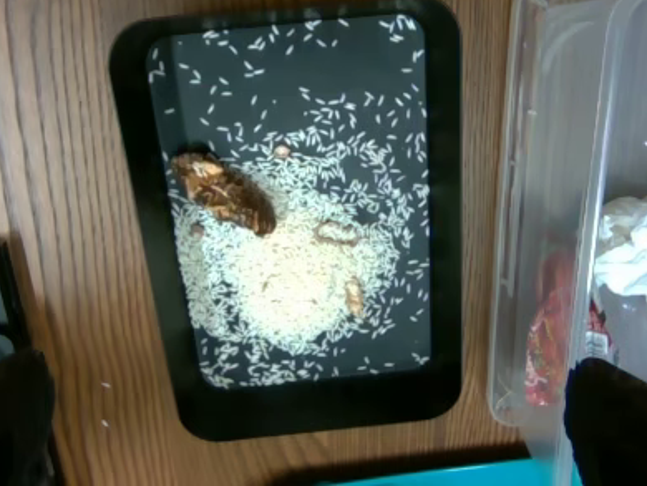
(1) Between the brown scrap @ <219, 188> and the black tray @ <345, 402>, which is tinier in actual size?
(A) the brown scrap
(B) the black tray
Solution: A
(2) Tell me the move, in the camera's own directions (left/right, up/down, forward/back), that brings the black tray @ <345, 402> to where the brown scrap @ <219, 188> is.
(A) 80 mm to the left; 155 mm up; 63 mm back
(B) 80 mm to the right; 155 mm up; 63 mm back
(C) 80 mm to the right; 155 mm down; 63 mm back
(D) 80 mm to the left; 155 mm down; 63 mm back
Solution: A
